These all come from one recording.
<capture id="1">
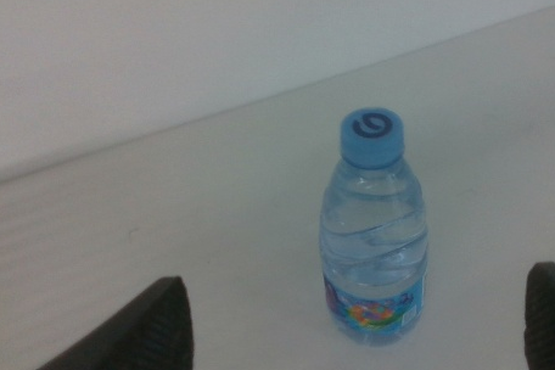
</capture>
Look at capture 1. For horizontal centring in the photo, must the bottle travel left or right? left
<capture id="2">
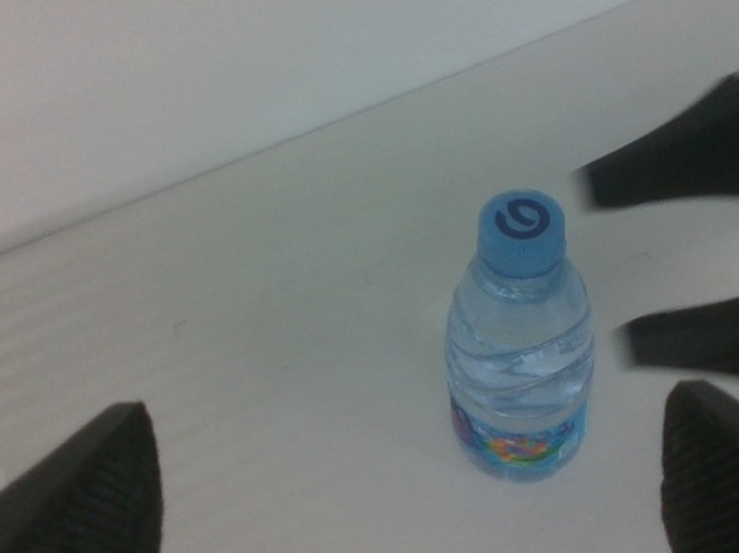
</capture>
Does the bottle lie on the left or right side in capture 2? right
